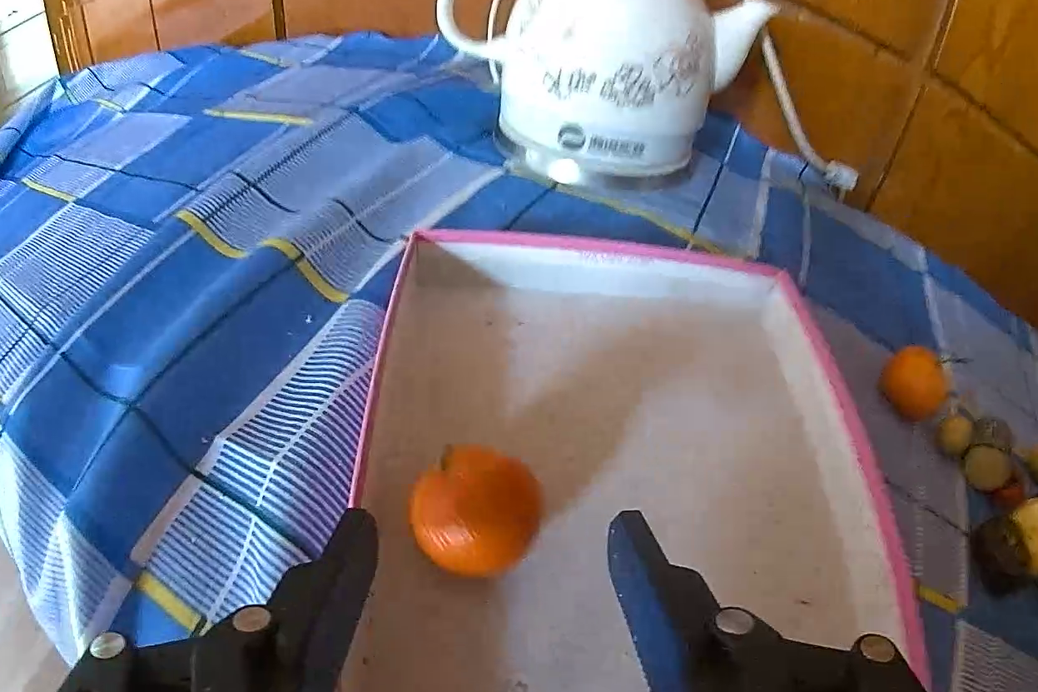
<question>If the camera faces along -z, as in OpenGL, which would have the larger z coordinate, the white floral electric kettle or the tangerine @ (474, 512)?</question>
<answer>the tangerine</answer>
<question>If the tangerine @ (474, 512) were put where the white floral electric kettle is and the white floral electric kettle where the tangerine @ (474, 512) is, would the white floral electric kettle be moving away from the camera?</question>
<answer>no</answer>
